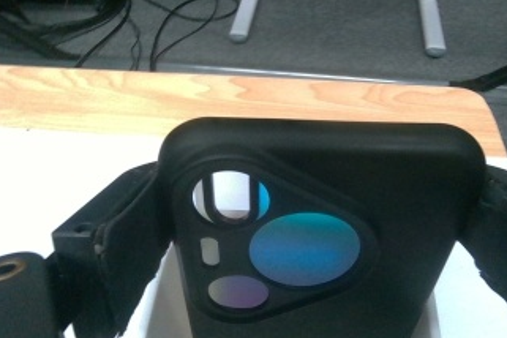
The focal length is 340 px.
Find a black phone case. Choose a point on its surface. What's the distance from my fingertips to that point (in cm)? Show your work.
Where the fingertips would meet: pixel (305, 186), depth ≈ 11.2 cm
Black phone case: pixel (322, 232), depth ≈ 8.6 cm
Ahead = object depth - fingertip depth = 8.6 - 11.2 = -2.6 cm
Right of the fingertips ≈ 0.2 cm
Down from the fingertips ≈ 1.0 cm
Total distance = sqrt(ahead^2 + right^2 + down^2) = sqrt((-2.6)^2 + 0.2^2 + 1.0^2) = 2.8 cm
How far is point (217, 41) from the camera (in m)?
1.336
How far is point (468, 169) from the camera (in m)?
0.078
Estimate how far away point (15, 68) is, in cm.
35.3
